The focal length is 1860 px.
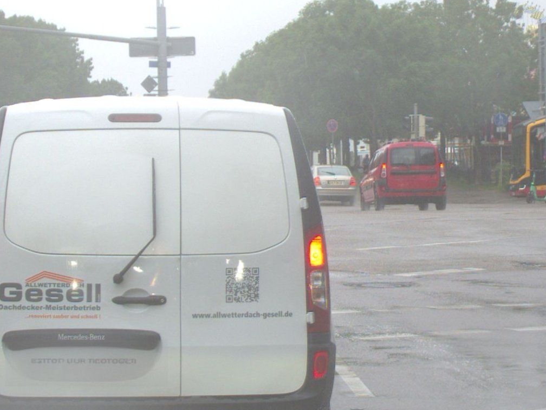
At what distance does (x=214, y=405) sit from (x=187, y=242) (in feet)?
2.28

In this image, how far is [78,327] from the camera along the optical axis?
7.65m

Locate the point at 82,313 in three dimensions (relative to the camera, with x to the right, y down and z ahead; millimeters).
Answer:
(-800, 452, 7760)

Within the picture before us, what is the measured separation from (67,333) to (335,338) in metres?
1.14

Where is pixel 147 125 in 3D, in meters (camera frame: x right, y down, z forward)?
(-0.53, -0.34, 7.87)

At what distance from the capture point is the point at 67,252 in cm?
776

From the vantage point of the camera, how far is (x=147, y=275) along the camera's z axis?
7.78 m

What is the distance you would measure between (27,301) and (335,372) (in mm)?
1341

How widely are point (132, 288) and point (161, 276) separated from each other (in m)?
0.14

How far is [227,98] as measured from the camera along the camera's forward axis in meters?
7.89

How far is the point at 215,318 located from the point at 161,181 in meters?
0.62

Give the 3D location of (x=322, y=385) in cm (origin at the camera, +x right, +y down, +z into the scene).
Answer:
(21, 76, 791)

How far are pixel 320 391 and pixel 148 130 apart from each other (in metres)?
1.32

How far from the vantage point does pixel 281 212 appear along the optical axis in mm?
7914

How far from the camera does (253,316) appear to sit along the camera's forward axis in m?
7.84

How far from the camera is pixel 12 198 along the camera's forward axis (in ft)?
25.5

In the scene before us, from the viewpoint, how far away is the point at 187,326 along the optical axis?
25.7ft

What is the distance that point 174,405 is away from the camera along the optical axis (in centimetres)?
780
